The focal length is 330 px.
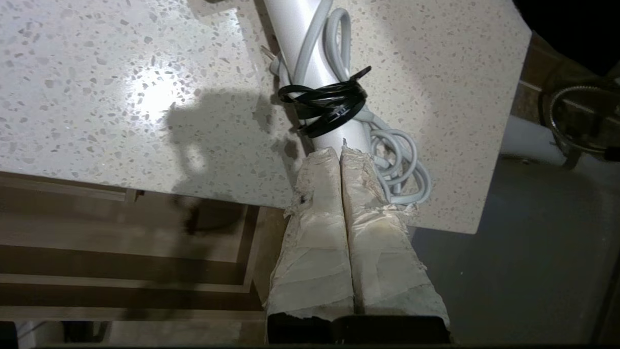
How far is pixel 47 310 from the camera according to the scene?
0.561 m

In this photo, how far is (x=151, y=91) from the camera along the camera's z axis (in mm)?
215

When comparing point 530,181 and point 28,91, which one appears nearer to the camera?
point 28,91

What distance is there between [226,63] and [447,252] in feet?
3.523

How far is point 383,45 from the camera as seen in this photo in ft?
0.887

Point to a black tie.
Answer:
(328, 103)

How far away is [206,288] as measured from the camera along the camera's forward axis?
738mm

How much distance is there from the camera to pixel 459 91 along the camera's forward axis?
307 mm

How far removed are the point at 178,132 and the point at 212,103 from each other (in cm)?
3.0

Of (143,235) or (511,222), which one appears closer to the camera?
(143,235)

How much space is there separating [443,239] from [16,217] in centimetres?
114.8

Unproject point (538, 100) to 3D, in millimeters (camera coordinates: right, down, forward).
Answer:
(509, -164, 723)

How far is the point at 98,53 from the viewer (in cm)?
20.1

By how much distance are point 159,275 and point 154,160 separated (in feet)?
2.025

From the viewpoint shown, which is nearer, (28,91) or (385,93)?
(28,91)

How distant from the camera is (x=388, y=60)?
27.4cm

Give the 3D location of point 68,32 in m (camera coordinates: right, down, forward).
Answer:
(-0.145, -0.085, 0.194)

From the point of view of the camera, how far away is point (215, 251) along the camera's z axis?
83.5 centimetres
